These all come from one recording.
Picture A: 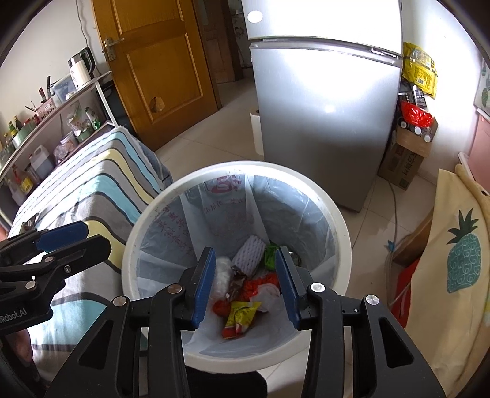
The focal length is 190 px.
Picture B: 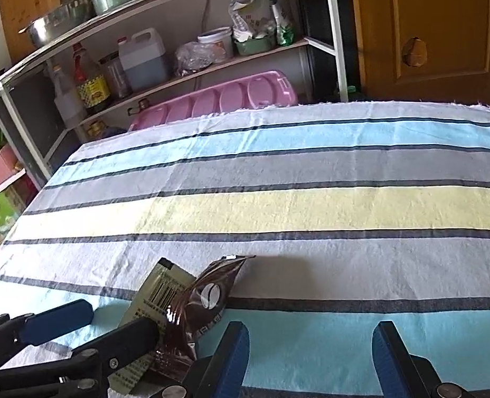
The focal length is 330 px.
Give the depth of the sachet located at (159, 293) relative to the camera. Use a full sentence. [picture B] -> The sachet located at (159, 293) appears at a camera distance of 0.173 m.
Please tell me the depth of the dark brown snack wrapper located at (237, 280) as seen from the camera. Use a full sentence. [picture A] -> As far as I can tell, the dark brown snack wrapper located at (237, 280) is 0.277 m from the camera.
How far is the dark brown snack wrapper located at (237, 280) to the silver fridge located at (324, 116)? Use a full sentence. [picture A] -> The silver fridge located at (324, 116) lies at a distance from the dark brown snack wrapper located at (237, 280) of about 0.508 m.
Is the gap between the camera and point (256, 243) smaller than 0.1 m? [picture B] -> no
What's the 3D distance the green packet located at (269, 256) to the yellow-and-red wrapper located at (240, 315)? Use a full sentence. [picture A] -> distance from the green packet located at (269, 256) to the yellow-and-red wrapper located at (240, 315) is roughly 0.124 m
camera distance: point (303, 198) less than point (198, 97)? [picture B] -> yes
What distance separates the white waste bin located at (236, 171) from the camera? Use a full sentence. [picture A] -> The estimated depth of the white waste bin located at (236, 171) from the camera is 0.254 m.
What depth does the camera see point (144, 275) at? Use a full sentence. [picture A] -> Point (144, 275) appears at a camera distance of 0.187 m.
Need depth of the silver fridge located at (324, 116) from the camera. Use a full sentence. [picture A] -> Measured from the camera, the silver fridge located at (324, 116) is 0.488 m away.
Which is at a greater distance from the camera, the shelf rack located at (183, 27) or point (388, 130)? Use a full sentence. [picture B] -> Comparing how far the shelf rack located at (183, 27) and point (388, 130) are from the camera, the farther is the shelf rack located at (183, 27).
